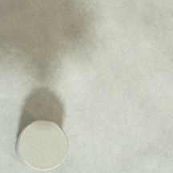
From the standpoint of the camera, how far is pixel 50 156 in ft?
0.654

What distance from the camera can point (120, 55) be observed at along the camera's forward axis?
288 millimetres

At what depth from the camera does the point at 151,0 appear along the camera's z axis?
325 mm

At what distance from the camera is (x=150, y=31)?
0.310 m
